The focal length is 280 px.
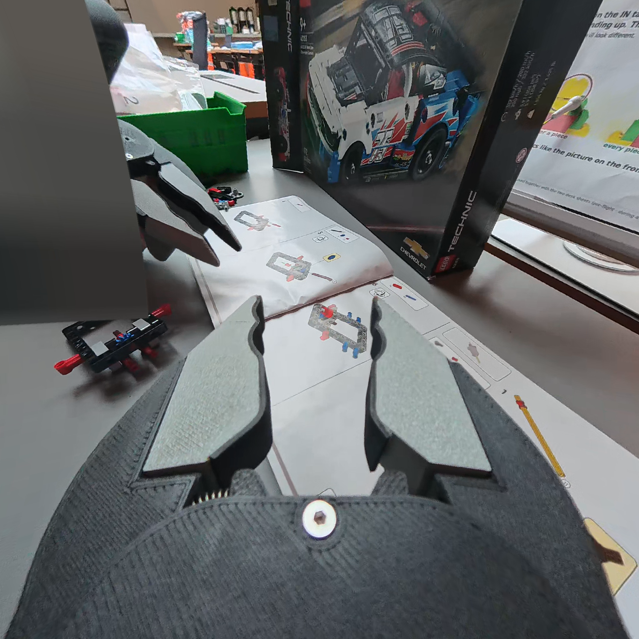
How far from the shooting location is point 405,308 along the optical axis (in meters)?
0.267

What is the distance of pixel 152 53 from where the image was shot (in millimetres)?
519

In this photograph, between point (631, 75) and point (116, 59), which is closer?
point (116, 59)

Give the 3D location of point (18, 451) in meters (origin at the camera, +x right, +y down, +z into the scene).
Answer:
(-0.190, 0.084, 0.175)

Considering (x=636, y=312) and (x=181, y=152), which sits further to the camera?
(x=181, y=152)

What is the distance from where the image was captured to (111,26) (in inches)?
7.49

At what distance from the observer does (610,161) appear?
0.801 feet

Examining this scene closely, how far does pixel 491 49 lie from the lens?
19.3 centimetres

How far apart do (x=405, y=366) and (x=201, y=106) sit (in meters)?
0.736

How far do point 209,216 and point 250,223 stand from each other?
142 millimetres

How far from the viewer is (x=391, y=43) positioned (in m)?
0.273

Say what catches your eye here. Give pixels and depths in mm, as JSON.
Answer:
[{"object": "printed sheet", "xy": [599, 117], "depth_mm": 251}, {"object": "black lego set box", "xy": [400, 117], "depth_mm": 289}, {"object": "green bin", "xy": [201, 135], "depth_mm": 482}]

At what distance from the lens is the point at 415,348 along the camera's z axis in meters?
0.098

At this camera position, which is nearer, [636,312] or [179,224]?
[179,224]

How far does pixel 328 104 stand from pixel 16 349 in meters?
0.459

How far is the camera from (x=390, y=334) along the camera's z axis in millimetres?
105

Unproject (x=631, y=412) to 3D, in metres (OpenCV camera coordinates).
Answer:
(0.219, 0.065, 0.197)

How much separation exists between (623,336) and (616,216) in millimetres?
104
